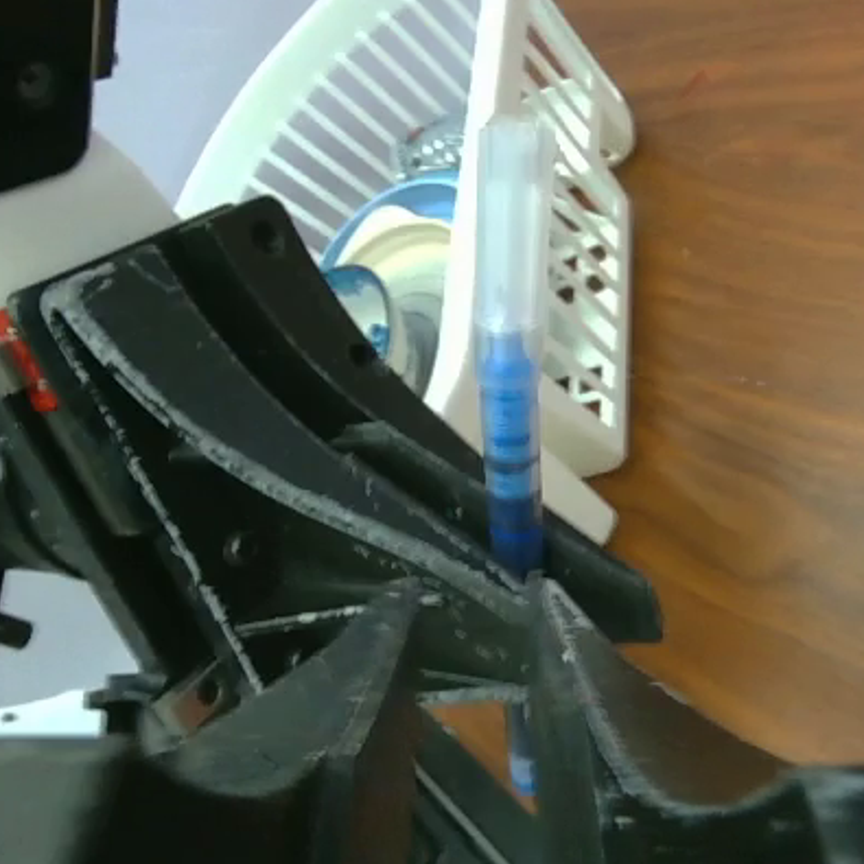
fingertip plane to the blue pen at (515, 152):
3 cm.
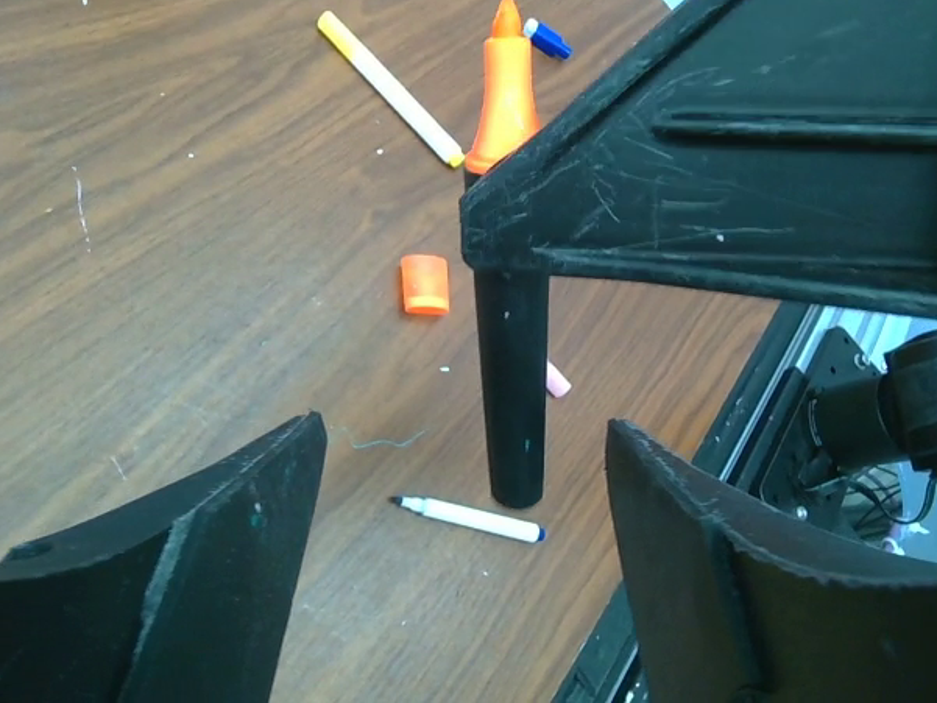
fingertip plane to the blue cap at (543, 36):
39 cm.
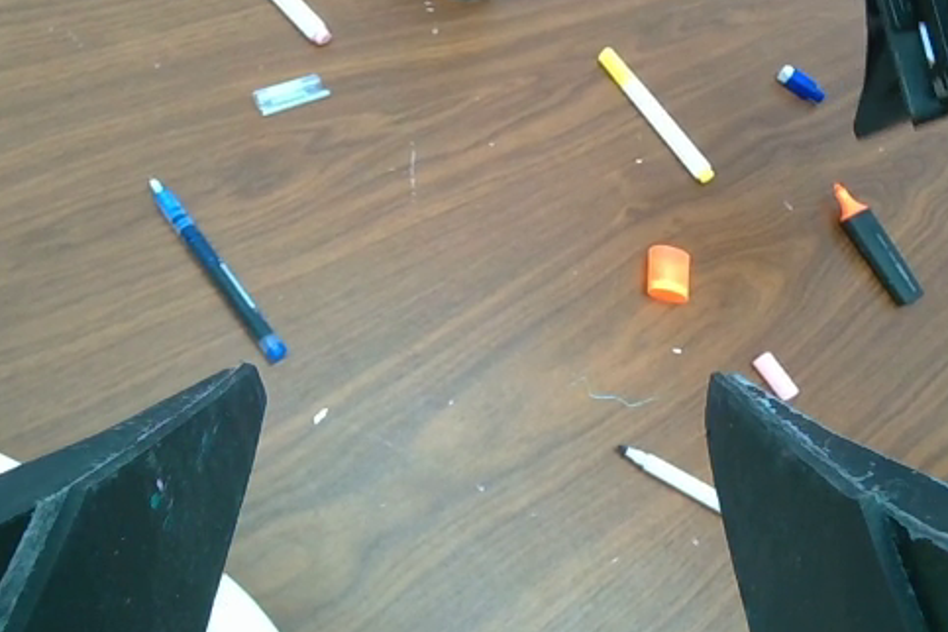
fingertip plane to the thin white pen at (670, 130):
35 cm.
